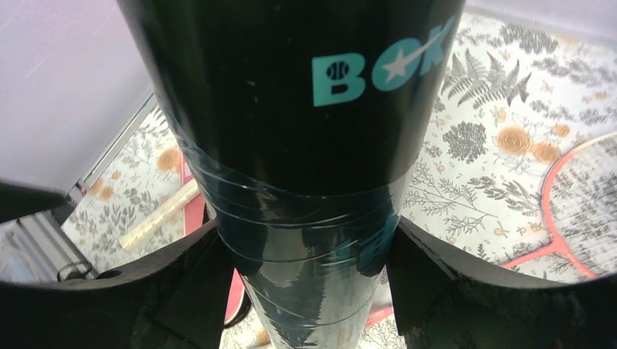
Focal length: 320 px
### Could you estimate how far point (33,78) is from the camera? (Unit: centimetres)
55 centimetres

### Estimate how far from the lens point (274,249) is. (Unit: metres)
0.09 metres

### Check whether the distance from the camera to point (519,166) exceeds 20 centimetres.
yes

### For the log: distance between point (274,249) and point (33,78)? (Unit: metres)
0.69 metres

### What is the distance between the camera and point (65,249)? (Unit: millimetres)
578 millimetres

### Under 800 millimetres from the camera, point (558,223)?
yes

